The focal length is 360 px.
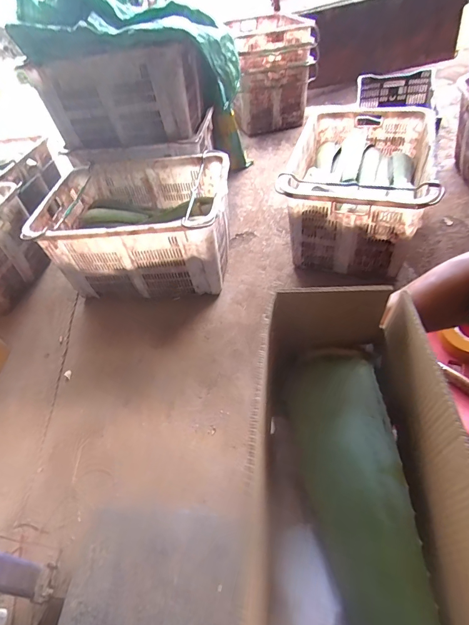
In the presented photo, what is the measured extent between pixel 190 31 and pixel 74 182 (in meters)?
0.743

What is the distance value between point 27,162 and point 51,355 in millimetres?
1136

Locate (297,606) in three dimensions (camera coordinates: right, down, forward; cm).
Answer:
(5.6, 25.9, 31.4)

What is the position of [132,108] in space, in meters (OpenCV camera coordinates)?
(-0.429, -0.857, 1.498)

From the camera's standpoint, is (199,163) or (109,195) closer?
(199,163)

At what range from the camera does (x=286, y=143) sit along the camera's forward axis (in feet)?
7.824

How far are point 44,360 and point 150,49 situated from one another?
1206 mm

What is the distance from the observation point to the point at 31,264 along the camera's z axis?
1527 millimetres

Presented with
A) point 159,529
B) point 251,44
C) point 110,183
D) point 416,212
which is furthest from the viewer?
point 251,44

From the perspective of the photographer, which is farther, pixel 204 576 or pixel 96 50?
pixel 96 50

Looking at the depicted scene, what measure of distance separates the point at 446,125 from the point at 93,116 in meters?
2.003

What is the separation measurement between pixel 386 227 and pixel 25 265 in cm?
142.7

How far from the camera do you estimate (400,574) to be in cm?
31.4

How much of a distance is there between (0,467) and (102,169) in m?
1.155

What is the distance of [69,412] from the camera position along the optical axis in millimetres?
1144

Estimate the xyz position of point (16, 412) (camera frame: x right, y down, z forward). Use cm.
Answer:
(-71.4, 32.7, 116.9)

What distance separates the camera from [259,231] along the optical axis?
1.670 meters

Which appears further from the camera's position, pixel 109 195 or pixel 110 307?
pixel 109 195

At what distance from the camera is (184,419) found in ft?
3.541

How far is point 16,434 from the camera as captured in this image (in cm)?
110.8

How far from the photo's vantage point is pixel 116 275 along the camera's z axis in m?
1.335

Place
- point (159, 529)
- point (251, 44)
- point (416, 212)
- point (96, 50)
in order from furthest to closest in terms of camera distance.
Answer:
point (251, 44) > point (96, 50) > point (416, 212) > point (159, 529)

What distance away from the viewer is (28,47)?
140.0 cm
